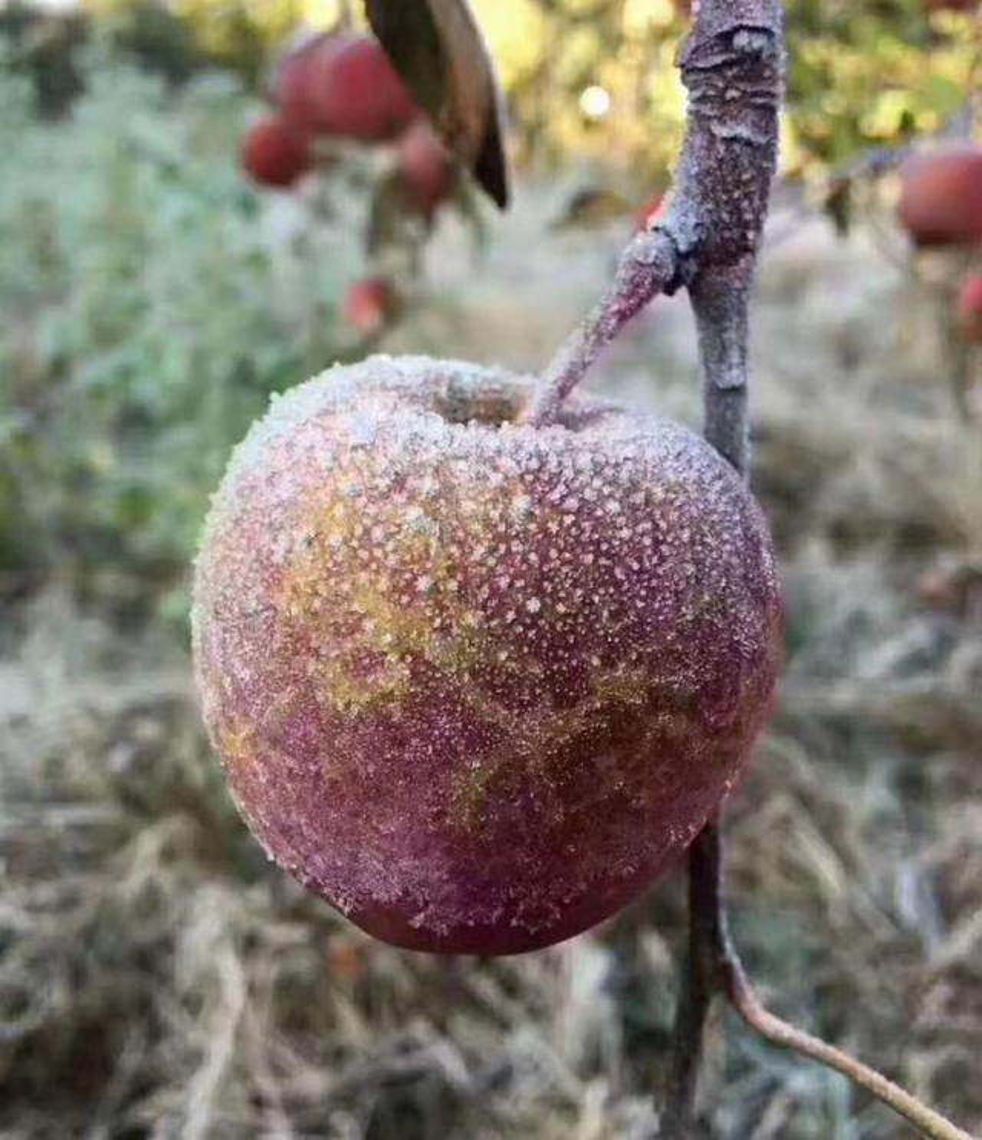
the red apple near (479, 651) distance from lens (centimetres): 28.7
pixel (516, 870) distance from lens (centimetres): 29.9
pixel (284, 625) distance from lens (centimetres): 29.8
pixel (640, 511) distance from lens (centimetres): 29.5
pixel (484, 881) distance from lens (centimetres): 29.9
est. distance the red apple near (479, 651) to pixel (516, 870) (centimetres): 3.1
